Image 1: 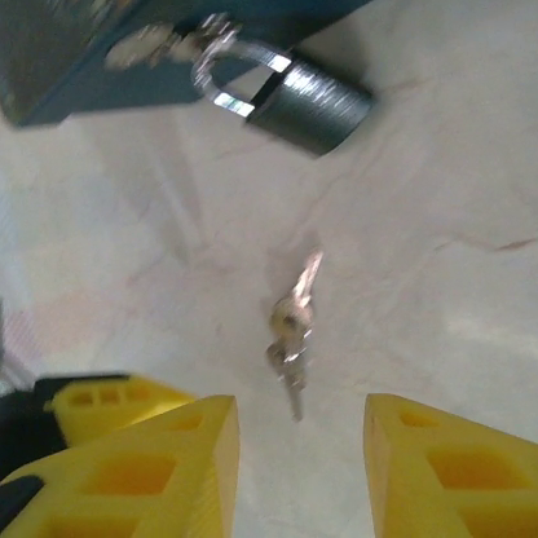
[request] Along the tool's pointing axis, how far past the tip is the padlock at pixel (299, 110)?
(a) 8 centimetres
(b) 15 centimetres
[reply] a
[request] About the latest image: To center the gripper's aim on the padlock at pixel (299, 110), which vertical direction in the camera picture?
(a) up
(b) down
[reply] a
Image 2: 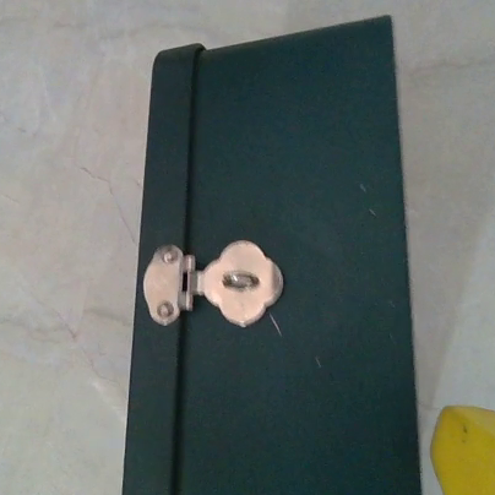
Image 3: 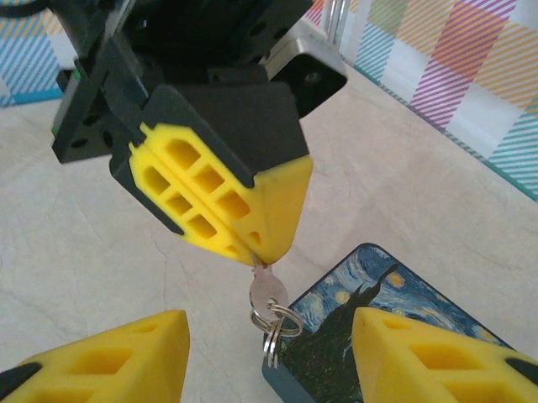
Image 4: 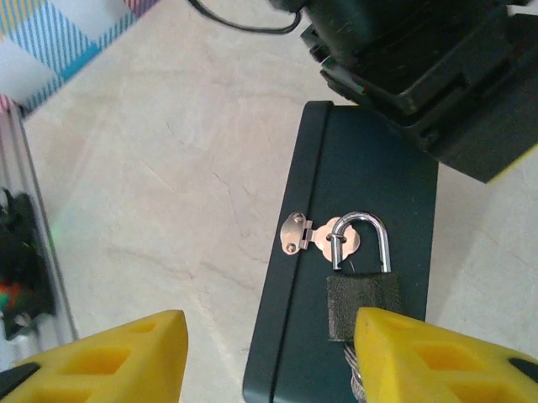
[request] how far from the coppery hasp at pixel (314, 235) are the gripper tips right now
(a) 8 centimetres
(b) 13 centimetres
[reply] a
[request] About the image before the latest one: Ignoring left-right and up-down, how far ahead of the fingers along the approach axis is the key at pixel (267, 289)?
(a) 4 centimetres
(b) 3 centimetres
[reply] b
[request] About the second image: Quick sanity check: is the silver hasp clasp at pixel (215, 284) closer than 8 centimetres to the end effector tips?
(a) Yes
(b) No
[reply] a
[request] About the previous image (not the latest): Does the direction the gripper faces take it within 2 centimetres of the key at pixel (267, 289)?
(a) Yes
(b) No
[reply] a
